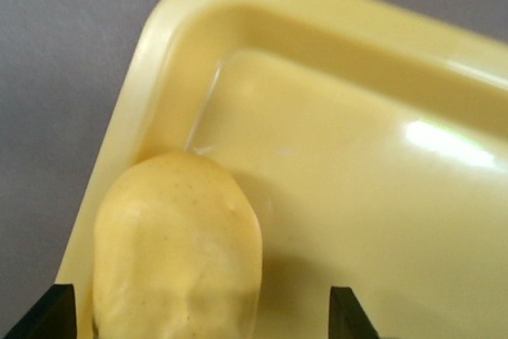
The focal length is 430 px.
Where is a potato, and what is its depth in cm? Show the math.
Pixel: (176, 235)
Edge pixels: (94, 282), (260, 282)
Size in pixels = 260 - 94 = 166 px
Physical size ≈ 5.9 cm
Distance = focal length · physical size / size in pixels = 430 · 5.9 / 166 = 15.3 cm
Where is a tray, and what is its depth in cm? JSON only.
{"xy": [401, 148], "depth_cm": 17.4}
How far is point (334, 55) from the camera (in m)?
0.17
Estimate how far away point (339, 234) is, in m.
0.17
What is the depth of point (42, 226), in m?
0.20
